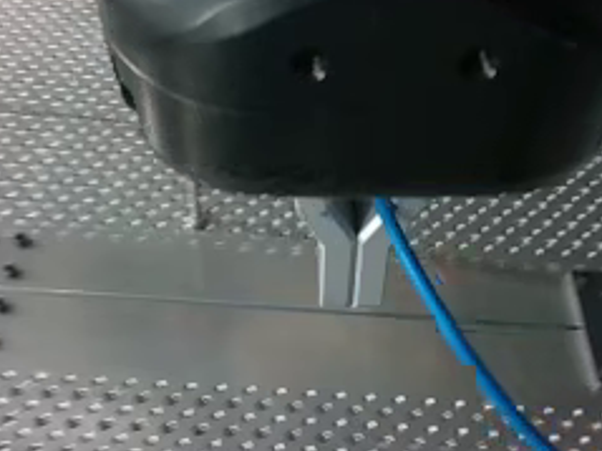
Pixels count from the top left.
**How far from the spot at (59,424) is the spot at (112,422)? I need it in cm. A rough figure will do.**
Estimated: 3 centimetres.

**Less than 100 centimetres from the camera: is that where the spot at (59,424) is? True or false?**
True

**camera to the spot at (112,422) longer than camera to the spot at (278,253)? True or false?**
False

**Let me know the depth of the spot at (290,212). I need it in cm. A rough figure will do.**
It's 61 centimetres away.

**Which is closer to where the photo was taken from, the spot at (406,364) or the spot at (550,217)?**
the spot at (406,364)

**If I drew a straight line from the spot at (550,217) to the spot at (406,364), how long would it be? I need it in cm. A rough figure will do.**
That's roughly 19 centimetres.

**distance camera the spot at (421,338)
I need it in cm. A rough figure will do.**
That's 54 centimetres.

